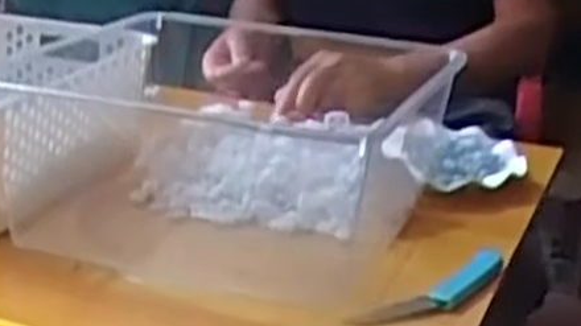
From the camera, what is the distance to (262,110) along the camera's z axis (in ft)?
4.088

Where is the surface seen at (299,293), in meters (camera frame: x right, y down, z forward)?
(0.007, 0.106, 0.837)

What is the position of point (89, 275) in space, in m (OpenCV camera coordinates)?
(-0.147, 0.082, 0.749)

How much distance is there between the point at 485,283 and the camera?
0.788 metres

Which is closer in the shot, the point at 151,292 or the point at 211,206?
the point at 151,292

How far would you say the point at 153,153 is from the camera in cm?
91.4

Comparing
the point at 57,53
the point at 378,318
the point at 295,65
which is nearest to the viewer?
the point at 378,318

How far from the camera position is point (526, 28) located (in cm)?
149.2

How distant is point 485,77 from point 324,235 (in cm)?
60.9

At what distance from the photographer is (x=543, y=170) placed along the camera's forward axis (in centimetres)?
102.3

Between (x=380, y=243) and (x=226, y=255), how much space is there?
131 mm

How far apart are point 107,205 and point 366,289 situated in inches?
8.96

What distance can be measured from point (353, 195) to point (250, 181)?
90mm

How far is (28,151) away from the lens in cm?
79.3

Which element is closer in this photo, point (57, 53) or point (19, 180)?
point (19, 180)

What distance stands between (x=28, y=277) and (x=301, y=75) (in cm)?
57.4

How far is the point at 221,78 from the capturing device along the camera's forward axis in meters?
1.257

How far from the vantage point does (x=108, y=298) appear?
735 mm

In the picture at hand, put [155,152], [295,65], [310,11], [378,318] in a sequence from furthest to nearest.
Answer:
[310,11]
[295,65]
[155,152]
[378,318]

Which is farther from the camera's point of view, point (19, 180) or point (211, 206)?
point (211, 206)

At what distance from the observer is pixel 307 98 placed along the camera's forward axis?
1.247 meters

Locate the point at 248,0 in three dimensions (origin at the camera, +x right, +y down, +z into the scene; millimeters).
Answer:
(-64, -249, 1597)

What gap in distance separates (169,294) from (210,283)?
50mm
